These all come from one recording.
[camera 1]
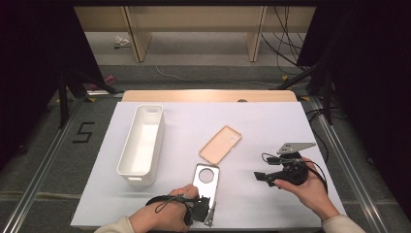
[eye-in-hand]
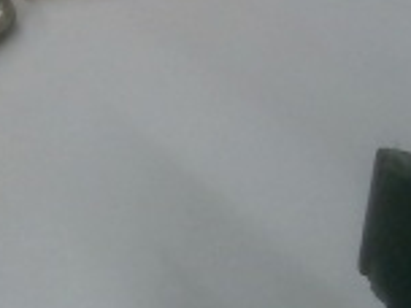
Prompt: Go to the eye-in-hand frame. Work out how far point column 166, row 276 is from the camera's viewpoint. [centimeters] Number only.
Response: 17.6

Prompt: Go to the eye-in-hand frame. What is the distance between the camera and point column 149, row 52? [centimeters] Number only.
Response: 21.3

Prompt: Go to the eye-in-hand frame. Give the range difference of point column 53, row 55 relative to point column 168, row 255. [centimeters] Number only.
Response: 3.6

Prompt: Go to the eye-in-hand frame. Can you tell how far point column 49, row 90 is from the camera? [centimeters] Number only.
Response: 20.8

